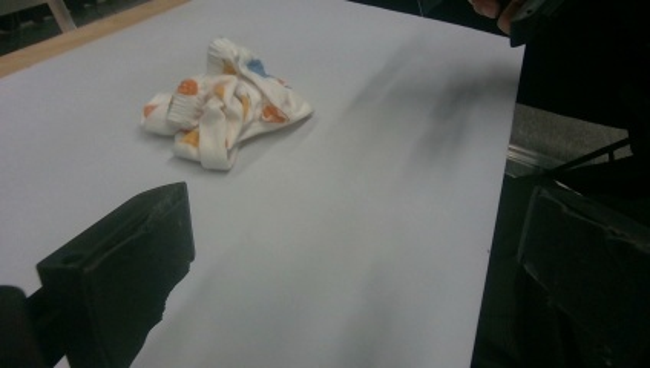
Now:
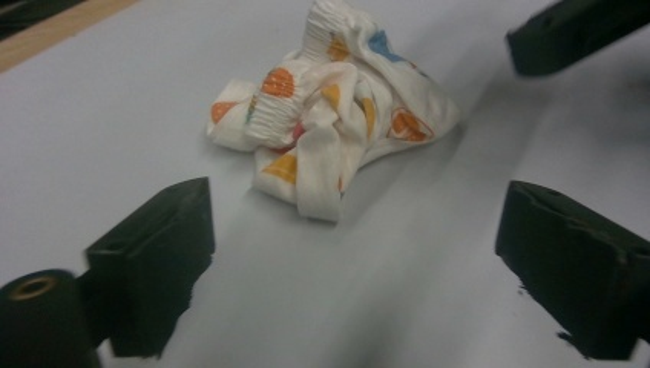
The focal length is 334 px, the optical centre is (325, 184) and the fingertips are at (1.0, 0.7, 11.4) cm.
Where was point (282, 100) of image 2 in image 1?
[190, 97]
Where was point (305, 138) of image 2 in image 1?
[204, 117]
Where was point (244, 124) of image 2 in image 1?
[166, 115]
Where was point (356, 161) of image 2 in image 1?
[237, 131]
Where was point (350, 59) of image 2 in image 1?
[235, 74]
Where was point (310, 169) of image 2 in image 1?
[207, 136]
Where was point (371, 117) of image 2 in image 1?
[246, 106]
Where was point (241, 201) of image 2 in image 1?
[165, 165]
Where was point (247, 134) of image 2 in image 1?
[168, 119]
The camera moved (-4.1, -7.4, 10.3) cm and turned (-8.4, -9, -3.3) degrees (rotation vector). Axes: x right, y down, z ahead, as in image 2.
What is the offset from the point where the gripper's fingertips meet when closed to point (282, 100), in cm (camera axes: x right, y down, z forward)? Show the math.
Same point in image 1: (190, 97)
Lens distortion: small
Corrected for the turn = (190, 97) rotated by (8.4, 9, 3.3) degrees = (249, 42)
Shift in y = 42 - 100 = -58 px
Pixels from centre = 42 - 184 = -142 px
Depth = (focal length × move down - pixels from centre × move ahead) / shift = (334 × (-7.4) - (-142) × 10.3) / (-58) = (-2471.6 - (-1462.6)) / (-58) = -1009 / (-58) = 17.4 cm
Right of the camera = (x - centre x) × depth / focal length = (282 - 325) × 17.4 / 334 = -2.2 cm
Down from the camera = (y - centre y) × depth / focal length = (100 - 184) × 17.4 / 334 = -4.4 cm
Offset = (right, down, depth) - fingertips = (-2.2, -4.4, 17.4) - (1.0, 0.7, 11.4) = (-3.2, -5.1, 6.0) cm
Would the fingertips close on that exact spot? no
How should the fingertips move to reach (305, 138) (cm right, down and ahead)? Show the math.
Same point in image 1: (204, 117)
Lens distortion: small
Corrected for the turn = (204, 117) rotated by (8.4, 9, 3.3) degrees = (262, 63)
Shift in y = 63 - 138 = -75 px
Pixels from centre = 63 - 184 = -121 px
Depth = (focal length × move down - pixels from centre × move ahead) / shift = (334 × (-7.4) - (-121) × 10.3) / (-75) = (-2471.6 - (-1246.3)) / (-75) = -1225.3 / (-75) = 16.3 cm
Right of the camera = (x - centre x) × depth / focal length = (305 - 325) × 16.3 / 334 = -1.0 cm
Down from the camera = (y - centre y) × depth / focal length = (138 - 184) × 16.3 / 334 = -2.2 cm
Offset = (right, down, depth) - fingertips = (-1.0, -2.2, 16.3) - (1.0, 0.7, 11.4) = (-2.0, -2.9, 4.9) cm
Would the fingertips close on that exact spot? no
